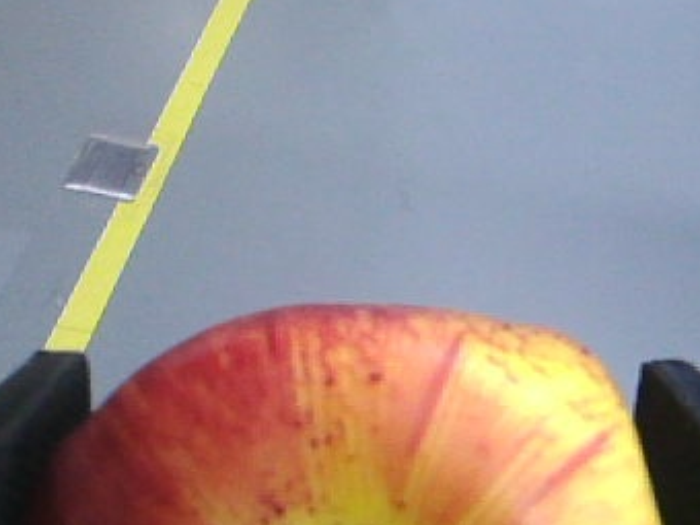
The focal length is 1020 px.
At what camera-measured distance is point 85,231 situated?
5.017 ft

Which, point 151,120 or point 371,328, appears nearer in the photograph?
point 371,328

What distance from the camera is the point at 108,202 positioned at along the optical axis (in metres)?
1.562

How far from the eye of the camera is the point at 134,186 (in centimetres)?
157.9

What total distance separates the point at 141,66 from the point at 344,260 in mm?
542

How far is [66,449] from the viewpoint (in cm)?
10.6

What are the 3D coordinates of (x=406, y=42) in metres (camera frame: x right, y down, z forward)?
(0.099, -0.388, 1.765)

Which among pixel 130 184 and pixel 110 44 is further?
pixel 110 44

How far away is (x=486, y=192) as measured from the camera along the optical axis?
1.562 metres

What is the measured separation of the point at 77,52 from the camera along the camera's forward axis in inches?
69.25

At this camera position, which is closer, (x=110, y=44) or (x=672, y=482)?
(x=672, y=482)

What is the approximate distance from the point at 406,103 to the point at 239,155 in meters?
0.291

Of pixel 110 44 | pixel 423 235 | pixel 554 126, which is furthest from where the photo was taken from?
pixel 110 44

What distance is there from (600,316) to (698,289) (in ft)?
0.505

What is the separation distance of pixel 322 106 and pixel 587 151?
0.438 meters

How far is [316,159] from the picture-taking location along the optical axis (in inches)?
63.18

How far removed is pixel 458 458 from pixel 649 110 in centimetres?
165.6

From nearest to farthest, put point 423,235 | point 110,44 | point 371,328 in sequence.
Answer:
1. point 371,328
2. point 423,235
3. point 110,44

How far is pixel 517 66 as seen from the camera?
1.724m

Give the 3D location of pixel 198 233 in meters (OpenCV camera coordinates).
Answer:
(-0.226, -0.043, 1.523)

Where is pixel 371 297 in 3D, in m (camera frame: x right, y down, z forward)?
(0.031, 0.050, 1.459)

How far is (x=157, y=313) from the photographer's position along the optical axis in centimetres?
144.4

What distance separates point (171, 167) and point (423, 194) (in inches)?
15.64
